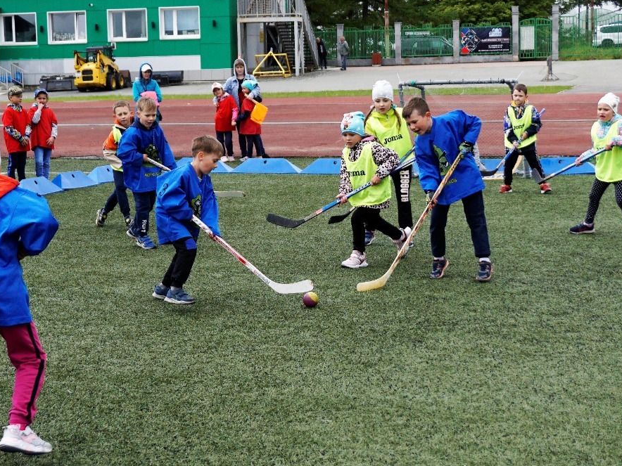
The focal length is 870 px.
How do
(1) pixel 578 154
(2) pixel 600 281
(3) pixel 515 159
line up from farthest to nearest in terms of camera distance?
(1) pixel 578 154 → (3) pixel 515 159 → (2) pixel 600 281

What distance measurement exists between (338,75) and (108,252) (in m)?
31.6

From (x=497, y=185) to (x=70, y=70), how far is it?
1260 inches

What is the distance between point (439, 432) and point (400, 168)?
410 cm

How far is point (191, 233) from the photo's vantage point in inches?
271

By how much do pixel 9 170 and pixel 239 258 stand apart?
7255 millimetres

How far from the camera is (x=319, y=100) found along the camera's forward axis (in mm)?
28457

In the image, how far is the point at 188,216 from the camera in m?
6.67

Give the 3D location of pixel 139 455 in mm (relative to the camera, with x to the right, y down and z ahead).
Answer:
(-838, 1088, 4240)

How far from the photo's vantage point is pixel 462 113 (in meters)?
7.52

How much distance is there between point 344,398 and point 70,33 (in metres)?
39.0

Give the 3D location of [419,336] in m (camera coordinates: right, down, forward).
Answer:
(0.74, 0.71, 6.03)

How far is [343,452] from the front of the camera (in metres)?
4.25

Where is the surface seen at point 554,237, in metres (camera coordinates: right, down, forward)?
(2.48, 0.05, 9.10)

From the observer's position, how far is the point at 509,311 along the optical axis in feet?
21.6

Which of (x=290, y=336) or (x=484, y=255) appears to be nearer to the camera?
(x=290, y=336)

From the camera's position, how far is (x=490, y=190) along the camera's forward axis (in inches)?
484

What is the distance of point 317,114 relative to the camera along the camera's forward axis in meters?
24.1

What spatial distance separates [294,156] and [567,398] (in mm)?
11876

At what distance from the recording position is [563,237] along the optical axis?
9109mm

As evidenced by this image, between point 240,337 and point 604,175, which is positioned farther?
point 604,175

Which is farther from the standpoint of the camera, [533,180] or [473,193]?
[533,180]

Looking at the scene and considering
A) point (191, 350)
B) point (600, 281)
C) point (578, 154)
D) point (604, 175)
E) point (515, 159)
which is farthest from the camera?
point (578, 154)
